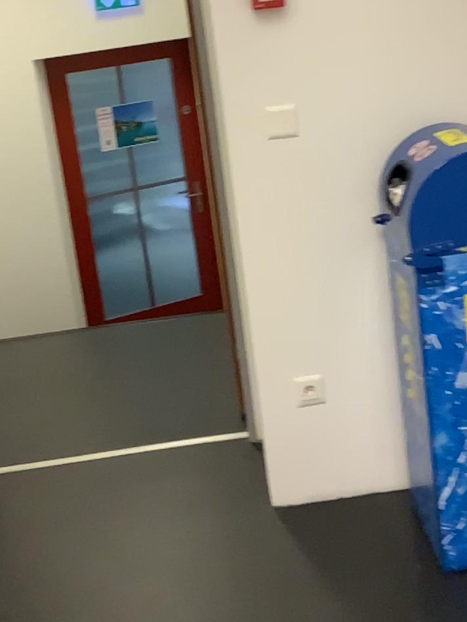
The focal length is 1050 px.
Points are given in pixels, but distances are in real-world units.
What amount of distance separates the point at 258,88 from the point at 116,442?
1459mm

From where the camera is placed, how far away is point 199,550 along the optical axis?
2.99m

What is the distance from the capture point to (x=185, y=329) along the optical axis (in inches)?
186

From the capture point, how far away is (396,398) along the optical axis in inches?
121

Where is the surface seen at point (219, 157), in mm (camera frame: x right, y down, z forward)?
(-38, -418, 2829)

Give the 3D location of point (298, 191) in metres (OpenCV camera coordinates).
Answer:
(0.18, -0.32, 2.84)

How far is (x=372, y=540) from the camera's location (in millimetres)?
2924

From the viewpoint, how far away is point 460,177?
2.40 metres

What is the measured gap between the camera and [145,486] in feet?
11.0

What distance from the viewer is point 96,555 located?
3020mm

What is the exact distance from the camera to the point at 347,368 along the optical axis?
9.88ft

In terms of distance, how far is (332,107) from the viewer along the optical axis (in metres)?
2.77

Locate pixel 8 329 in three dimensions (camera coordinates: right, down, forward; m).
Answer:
(-1.04, 0.08, 4.95)
